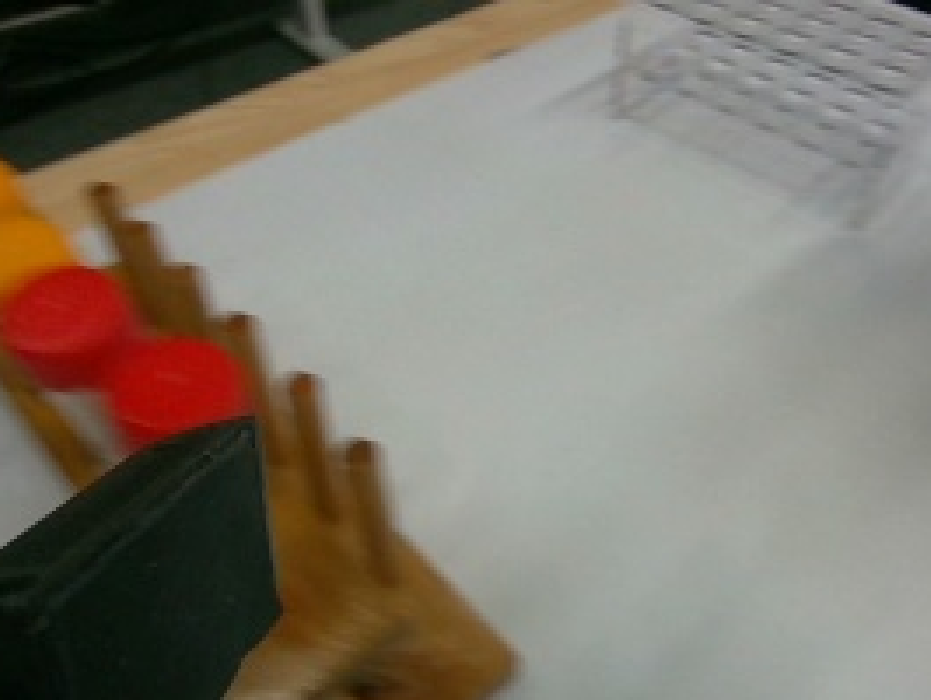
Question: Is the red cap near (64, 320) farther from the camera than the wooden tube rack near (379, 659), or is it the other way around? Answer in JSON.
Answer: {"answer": "wooden tube rack"}

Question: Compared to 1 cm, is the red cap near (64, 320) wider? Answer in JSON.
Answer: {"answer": true}

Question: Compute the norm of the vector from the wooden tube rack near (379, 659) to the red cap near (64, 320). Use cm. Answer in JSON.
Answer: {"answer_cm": 12.2}

